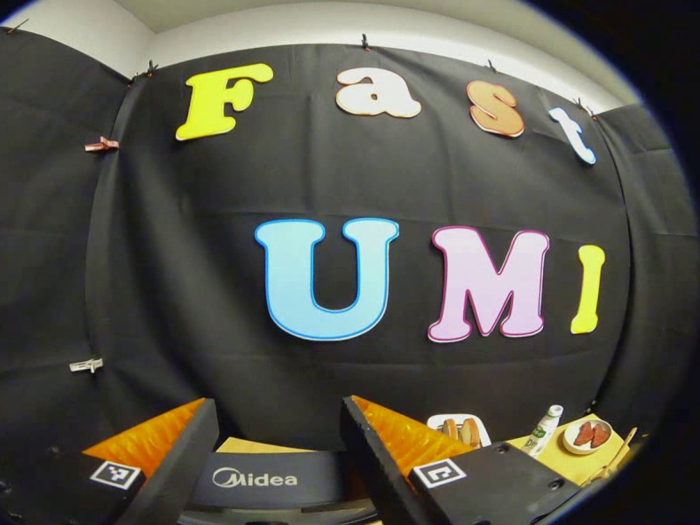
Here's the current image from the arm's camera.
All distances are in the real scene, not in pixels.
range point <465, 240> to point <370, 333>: 342 mm.
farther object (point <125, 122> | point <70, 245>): Point <125, 122>.
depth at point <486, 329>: 649 mm.
